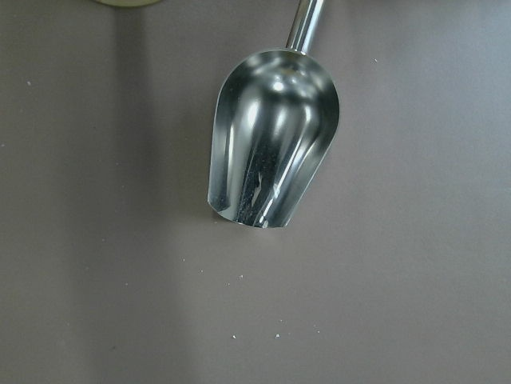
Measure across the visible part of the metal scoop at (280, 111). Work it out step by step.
Actual size ≈ 9.5 cm
Edge pixels: (217, 102), (338, 121)
Size in the image = √((338 - 217)² + (121 - 102)²) = 122 px
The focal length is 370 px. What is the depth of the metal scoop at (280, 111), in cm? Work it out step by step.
Depth = focal length × actual size / size in the image = 370 × 9.5 / 122 = 28.8 cm
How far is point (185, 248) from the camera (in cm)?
32.6
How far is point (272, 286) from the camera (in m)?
0.333
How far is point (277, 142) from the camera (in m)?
0.302
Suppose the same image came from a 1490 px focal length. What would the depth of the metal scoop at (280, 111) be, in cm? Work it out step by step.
Depth = focal length × actual size / size in the image = 1490 × 9.5 / 122 = 116.0 cm
